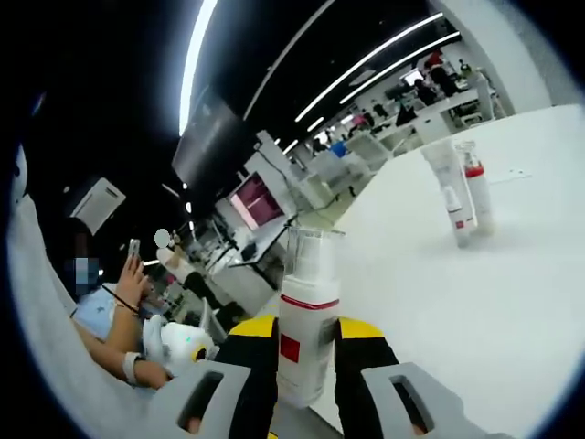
lens-to-surface at <456, 127> distance: 151.0 centimetres
depth difference (the surface at <430, 269> farther than the surface at <303, 332>): 20.3 centimetres
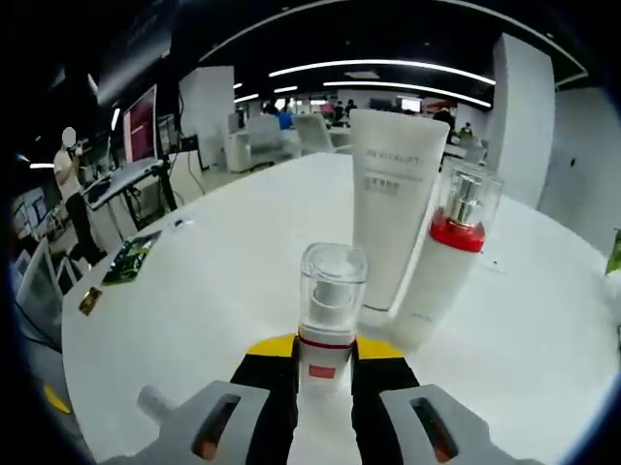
lens-to-surface at <368, 93> distance: 411.6 centimetres
depth difference (the surface at <183, 139> farther than the surface at <412, 142>): 303.6 centimetres
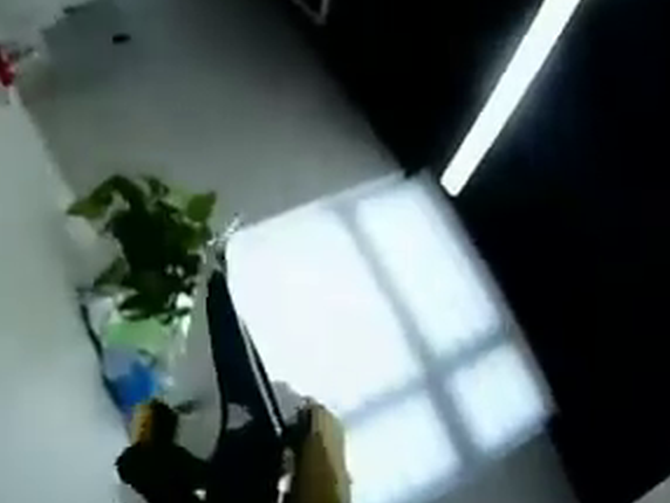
lens-to-surface at <366, 338> distance: 263.7 centimetres
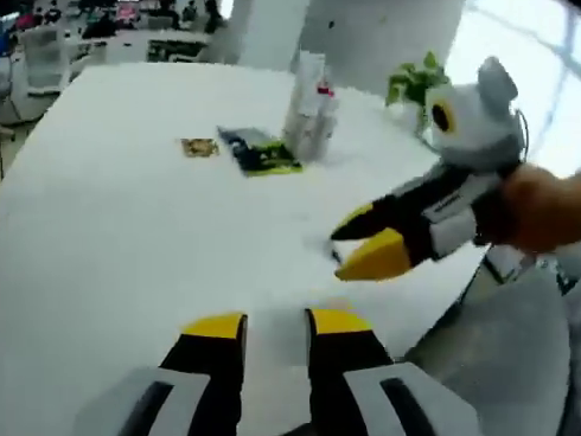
lens-to-surface at <431, 222> distance: 14.5 centimetres
